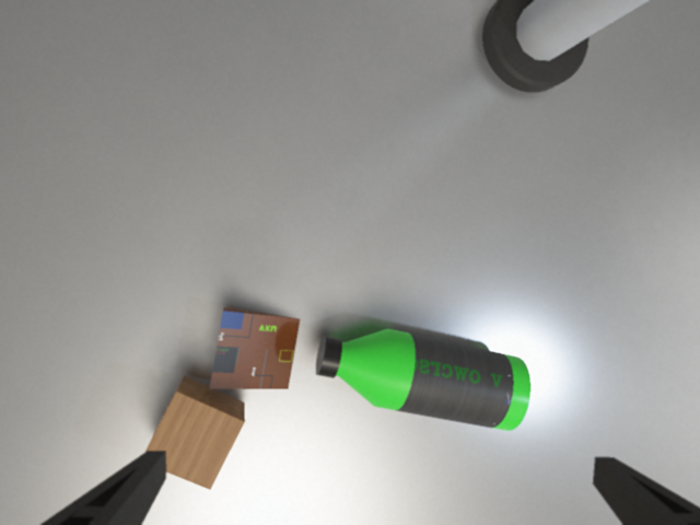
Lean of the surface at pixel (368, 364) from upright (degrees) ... 60
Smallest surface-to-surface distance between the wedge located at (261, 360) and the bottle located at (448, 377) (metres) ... 0.022
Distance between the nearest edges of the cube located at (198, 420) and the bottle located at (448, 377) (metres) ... 0.059
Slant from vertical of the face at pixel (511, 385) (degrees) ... 71
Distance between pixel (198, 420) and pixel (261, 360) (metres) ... 0.068
